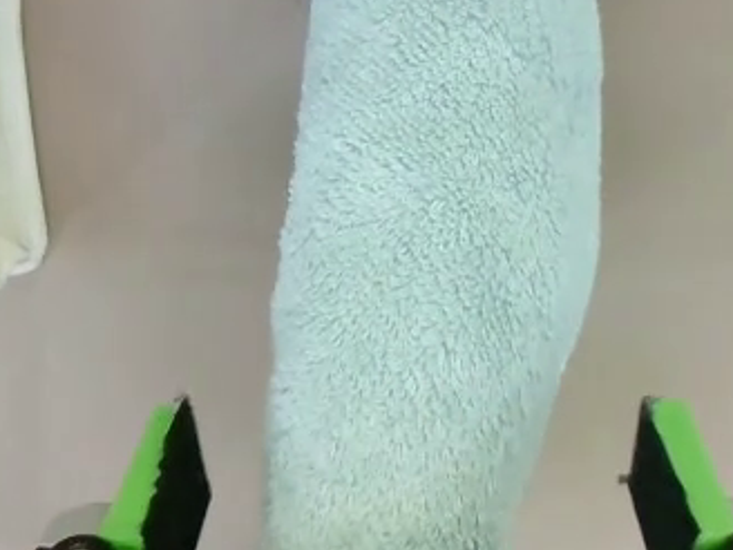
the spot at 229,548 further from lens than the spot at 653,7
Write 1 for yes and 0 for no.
1

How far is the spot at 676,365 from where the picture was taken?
~0.287 metres

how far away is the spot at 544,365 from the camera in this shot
~0.129 metres

